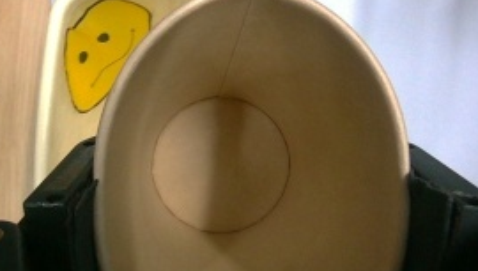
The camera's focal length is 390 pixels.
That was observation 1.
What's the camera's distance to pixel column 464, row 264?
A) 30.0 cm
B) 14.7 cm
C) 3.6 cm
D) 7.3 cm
D

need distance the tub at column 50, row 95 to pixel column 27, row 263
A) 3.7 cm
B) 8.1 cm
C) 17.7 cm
C

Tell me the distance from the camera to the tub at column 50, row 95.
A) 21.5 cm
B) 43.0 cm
A

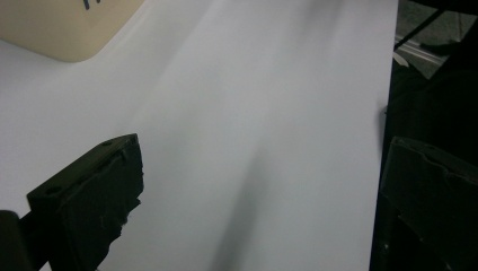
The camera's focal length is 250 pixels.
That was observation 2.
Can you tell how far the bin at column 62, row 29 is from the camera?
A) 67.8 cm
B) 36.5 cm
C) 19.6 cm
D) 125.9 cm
C

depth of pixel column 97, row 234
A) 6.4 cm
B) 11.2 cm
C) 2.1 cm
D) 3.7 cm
A

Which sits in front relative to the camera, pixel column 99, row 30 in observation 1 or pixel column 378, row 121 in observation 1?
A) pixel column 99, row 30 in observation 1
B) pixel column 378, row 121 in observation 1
B

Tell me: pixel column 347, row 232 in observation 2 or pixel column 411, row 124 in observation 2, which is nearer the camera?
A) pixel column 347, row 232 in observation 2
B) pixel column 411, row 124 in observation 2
A

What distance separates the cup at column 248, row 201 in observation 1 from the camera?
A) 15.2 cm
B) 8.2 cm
A

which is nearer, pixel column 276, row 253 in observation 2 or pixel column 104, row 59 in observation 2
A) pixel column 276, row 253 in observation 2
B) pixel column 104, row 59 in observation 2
A

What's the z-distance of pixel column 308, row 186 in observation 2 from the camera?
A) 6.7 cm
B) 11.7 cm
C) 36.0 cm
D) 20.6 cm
D

